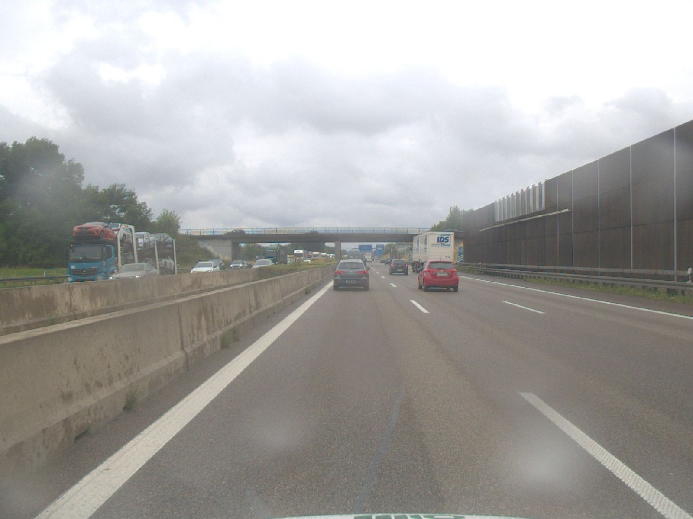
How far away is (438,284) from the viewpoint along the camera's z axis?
3213cm

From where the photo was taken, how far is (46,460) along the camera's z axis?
16.8 ft

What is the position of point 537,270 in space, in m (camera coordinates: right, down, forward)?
(13.76, 0.76, 49.81)

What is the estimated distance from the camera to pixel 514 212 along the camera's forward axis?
64.8m

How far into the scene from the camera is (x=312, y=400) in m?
7.56

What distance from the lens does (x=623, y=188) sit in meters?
37.0

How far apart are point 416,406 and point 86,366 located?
3248 mm

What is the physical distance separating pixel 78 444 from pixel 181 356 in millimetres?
3367

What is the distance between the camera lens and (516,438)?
5946 millimetres

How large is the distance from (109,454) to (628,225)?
3542cm

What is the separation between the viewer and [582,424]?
6.44 meters

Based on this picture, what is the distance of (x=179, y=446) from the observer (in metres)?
5.82

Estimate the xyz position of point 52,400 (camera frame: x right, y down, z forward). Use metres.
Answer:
(-2.22, 1.01, 5.38)

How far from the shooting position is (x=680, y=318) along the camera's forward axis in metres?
18.5

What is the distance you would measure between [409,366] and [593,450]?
443 cm

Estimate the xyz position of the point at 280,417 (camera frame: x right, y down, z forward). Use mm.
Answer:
(-643, 1459, 6822)

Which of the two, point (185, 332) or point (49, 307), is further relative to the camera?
point (49, 307)

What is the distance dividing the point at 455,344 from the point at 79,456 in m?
8.10

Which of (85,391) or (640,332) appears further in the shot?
(640,332)

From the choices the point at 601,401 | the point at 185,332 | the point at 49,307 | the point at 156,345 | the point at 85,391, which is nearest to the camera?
the point at 85,391

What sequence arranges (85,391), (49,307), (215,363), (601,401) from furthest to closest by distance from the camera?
(49,307) > (215,363) > (601,401) > (85,391)

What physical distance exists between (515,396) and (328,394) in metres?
2.06

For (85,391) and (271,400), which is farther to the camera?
(271,400)
